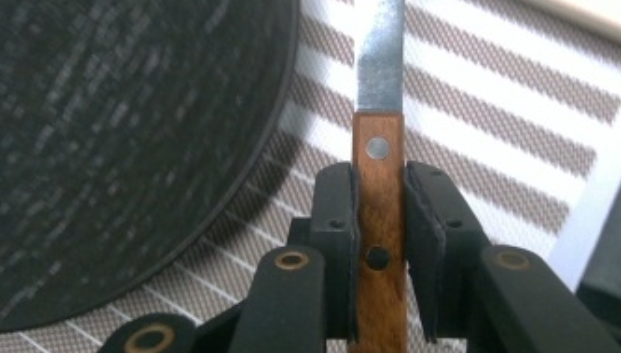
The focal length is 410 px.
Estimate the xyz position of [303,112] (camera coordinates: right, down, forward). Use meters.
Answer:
(-0.003, -0.024, 0.157)

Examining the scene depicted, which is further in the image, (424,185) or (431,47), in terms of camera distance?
(431,47)

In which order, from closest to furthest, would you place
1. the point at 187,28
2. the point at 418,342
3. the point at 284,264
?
the point at 284,264, the point at 418,342, the point at 187,28

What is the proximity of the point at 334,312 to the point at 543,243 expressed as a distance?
0.326 feet

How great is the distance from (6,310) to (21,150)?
0.059 m

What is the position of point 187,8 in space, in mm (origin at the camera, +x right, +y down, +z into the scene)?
(-47, -64, 158)

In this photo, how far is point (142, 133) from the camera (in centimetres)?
15.3

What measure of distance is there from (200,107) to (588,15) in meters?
0.144

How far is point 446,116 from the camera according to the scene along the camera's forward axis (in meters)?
0.148

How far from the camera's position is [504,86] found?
0.147 metres

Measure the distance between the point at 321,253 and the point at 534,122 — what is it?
11.2 cm

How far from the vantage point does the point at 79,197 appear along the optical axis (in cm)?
15.0

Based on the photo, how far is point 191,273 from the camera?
153mm

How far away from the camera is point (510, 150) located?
0.143 metres

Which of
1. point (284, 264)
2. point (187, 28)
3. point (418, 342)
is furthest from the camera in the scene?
point (187, 28)

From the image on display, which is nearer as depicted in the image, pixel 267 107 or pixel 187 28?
pixel 267 107

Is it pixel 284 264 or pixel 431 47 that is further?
pixel 431 47

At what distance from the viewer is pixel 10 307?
0.139 m

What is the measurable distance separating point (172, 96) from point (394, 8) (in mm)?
90

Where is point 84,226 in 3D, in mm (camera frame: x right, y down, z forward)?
(-78, 17, 146)

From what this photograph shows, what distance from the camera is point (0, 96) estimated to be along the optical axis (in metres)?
0.166

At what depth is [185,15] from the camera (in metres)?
0.158

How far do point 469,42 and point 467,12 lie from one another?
1.2cm
